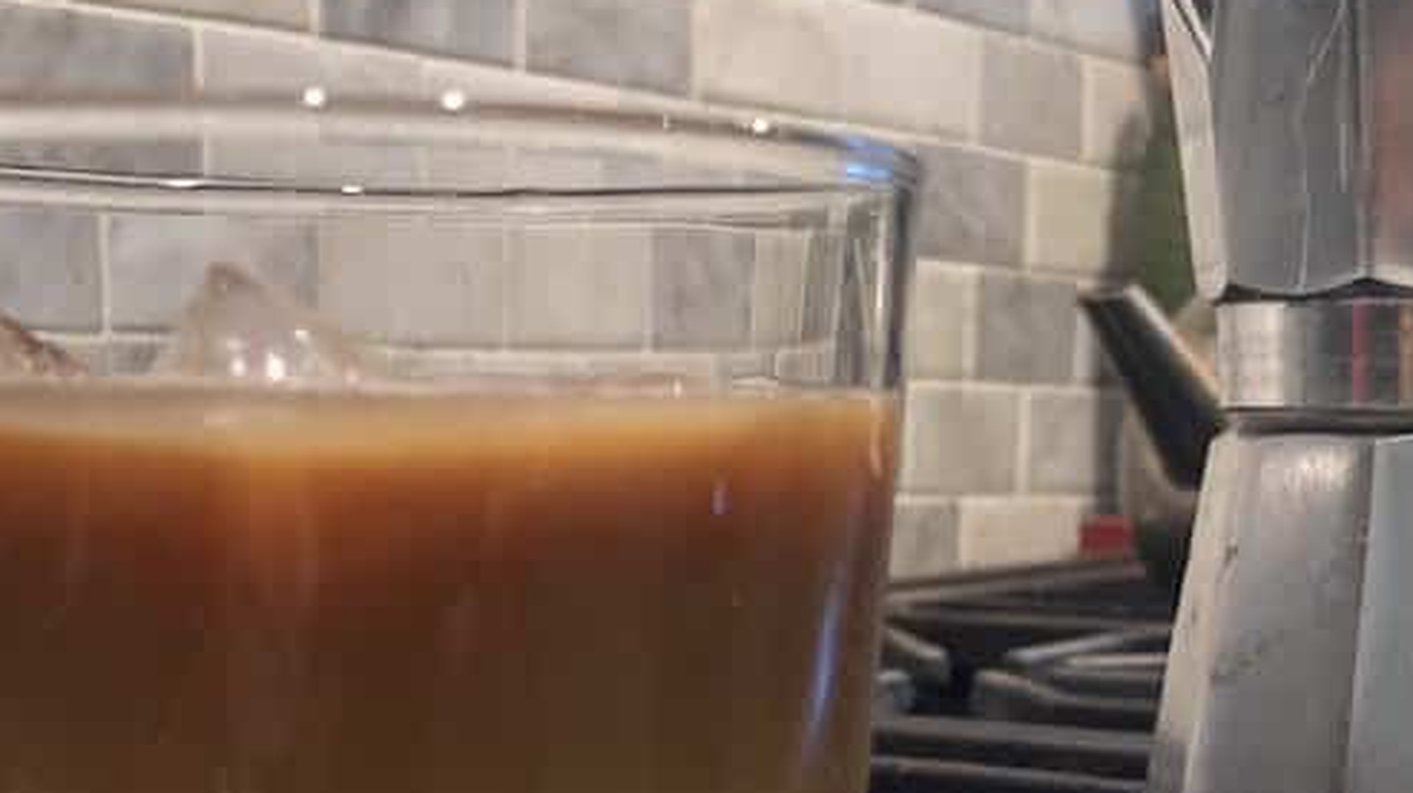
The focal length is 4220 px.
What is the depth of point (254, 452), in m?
0.338
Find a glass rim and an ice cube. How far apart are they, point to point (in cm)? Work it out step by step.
Glass rim: at (308, 119), depth ≈ 34.8 cm
Ice cube: at (257, 340), depth ≈ 34.3 cm
Gap across the image ≈ 1.9 cm
Depth gap = 34.8 − 34.3 = 0.5 cm
Straight-line distance = √(gap across the image² + depth gap²) = √(1.9² + 0.5²) = 2.0 cm
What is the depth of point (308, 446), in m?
0.338
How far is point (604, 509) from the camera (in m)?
0.348
